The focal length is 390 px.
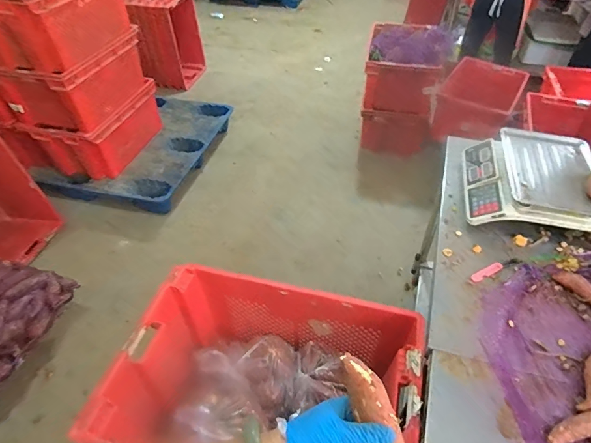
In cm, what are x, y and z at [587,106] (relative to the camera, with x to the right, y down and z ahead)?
(158.6, -62.5, 201.1)

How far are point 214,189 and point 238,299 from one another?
1317 millimetres

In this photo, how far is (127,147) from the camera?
7.076 feet

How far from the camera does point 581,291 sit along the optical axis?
80.3 cm

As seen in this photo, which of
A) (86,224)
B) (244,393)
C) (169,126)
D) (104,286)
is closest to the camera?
(244,393)

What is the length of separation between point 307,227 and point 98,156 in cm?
113.5

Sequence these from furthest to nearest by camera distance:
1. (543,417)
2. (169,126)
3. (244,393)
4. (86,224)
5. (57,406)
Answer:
(169,126)
(86,224)
(57,406)
(244,393)
(543,417)

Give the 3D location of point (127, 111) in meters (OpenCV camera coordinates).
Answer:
(-0.867, -0.570, 2.082)

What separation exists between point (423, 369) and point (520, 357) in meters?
0.190

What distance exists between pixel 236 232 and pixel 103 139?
2.683 ft

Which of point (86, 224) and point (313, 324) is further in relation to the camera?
point (86, 224)

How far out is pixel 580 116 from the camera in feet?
6.743

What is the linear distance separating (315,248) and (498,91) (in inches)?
54.86

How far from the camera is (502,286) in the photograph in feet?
2.685

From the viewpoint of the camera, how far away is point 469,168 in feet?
3.546

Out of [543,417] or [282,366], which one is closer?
[543,417]

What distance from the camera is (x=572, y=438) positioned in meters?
0.608

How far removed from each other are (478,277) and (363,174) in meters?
1.525

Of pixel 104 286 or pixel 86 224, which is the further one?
pixel 86 224

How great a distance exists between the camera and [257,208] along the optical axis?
214.8 centimetres

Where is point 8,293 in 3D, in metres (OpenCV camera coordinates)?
(-1.003, 0.252, 1.436)

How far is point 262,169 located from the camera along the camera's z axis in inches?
94.06

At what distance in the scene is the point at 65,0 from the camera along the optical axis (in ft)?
5.412
